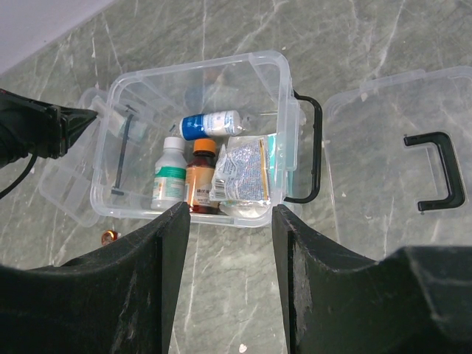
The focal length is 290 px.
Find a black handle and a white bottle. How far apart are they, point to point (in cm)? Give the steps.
Black handle: pixel (454, 199), depth ≈ 27.5 cm
White bottle: pixel (169, 176), depth ≈ 37.7 cm
Difference across the image ≈ 29.8 cm
Depth difference = 37.7 - 27.5 = 10.2 cm
Total distance = sqrt(difference across the image^2 + depth difference^2) = sqrt(29.8^2 + 10.2^2) = 31.5 cm
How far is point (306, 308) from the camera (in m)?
0.073
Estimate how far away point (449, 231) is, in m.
0.291
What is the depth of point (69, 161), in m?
0.517
